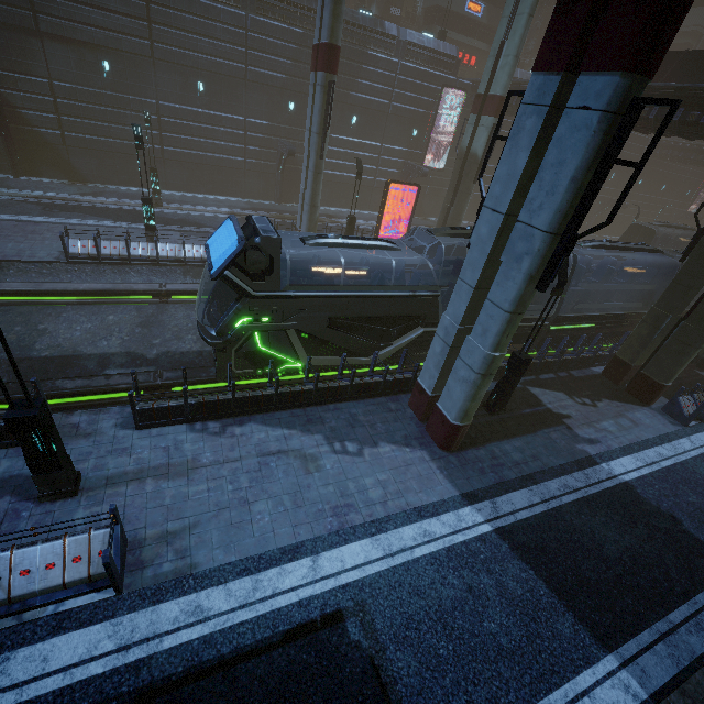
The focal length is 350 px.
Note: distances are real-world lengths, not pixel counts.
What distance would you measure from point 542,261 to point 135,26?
29830mm

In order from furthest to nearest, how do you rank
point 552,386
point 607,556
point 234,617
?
point 552,386
point 607,556
point 234,617

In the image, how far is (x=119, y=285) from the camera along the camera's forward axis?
15.7 meters

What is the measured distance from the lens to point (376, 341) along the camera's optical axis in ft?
41.6

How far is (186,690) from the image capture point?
551 centimetres

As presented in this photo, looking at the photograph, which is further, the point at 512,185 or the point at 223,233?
the point at 223,233

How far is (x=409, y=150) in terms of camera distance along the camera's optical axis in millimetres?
33250

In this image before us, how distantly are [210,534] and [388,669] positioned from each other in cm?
423

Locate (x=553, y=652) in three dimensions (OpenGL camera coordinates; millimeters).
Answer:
(3927, -5853, -6848)

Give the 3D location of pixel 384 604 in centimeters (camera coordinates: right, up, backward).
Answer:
(64, -501, -699)

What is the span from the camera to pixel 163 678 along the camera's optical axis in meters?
5.57

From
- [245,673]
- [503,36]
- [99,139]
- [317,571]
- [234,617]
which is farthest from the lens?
[99,139]

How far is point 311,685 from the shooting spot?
5.82m

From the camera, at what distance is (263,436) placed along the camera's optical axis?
32.3 ft

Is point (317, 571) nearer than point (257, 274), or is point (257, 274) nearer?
point (317, 571)

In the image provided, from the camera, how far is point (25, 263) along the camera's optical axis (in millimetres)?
15328

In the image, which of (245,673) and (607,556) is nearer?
(245,673)

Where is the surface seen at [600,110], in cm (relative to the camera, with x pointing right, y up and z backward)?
(416, 405, -590)

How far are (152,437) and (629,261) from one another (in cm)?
2323

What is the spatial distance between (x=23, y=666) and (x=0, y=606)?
1.04 metres

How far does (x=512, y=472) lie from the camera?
10.5 metres

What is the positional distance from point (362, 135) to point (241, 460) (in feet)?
103

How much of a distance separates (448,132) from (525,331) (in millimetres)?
27261
